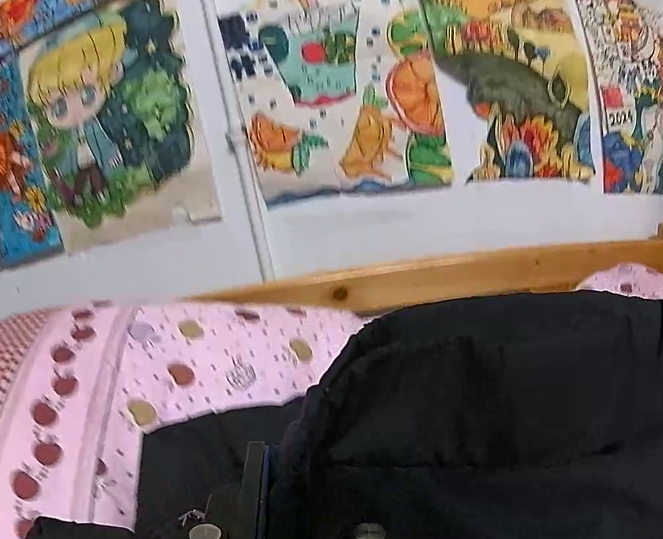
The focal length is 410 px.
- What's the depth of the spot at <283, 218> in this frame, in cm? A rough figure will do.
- Depth: 55 centimeters.
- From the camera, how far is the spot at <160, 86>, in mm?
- Looks like 475 millimeters.
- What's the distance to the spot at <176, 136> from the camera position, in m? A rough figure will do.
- Roughly 0.50 meters.
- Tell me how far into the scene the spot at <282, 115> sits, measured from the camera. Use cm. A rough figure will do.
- 50 centimeters.
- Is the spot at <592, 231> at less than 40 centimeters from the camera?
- no
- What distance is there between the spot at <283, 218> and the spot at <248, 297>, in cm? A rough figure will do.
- About 12 centimeters apart.
